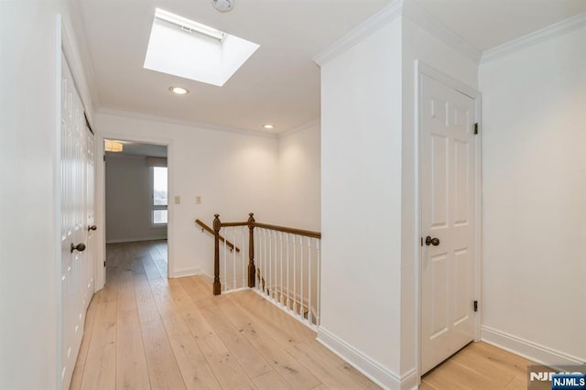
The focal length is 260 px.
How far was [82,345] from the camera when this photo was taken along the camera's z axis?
6.56 ft

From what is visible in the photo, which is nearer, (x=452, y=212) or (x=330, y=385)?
(x=330, y=385)

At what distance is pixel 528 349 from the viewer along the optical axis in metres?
1.86

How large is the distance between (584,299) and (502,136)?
1.19m

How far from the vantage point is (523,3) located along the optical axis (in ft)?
5.03

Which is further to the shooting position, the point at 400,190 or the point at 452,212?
the point at 452,212

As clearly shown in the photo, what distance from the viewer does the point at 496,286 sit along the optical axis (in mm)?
2033

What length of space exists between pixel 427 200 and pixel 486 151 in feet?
2.80

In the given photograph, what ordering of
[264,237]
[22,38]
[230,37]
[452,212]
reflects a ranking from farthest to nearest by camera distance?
1. [264,237]
2. [230,37]
3. [452,212]
4. [22,38]

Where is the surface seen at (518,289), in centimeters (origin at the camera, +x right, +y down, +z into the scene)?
(167, 70, 192)

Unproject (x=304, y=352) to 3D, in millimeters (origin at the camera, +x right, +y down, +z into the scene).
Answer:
(86, 1186, 1957)

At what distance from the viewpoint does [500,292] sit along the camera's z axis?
201 cm

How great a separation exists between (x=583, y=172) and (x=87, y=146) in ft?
13.2

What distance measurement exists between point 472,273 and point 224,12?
2574 millimetres

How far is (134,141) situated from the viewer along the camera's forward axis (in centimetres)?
343

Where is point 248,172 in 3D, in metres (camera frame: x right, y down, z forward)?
(-0.74, -0.37, 4.33)

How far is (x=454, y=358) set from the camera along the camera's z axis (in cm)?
188

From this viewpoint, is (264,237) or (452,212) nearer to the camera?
(452,212)

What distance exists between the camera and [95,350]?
6.38ft

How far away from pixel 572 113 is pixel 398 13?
1332 millimetres

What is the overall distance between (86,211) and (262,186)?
2.49 meters

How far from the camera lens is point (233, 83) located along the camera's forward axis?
2.56 metres

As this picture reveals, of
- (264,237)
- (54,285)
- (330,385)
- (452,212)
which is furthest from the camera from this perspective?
(264,237)
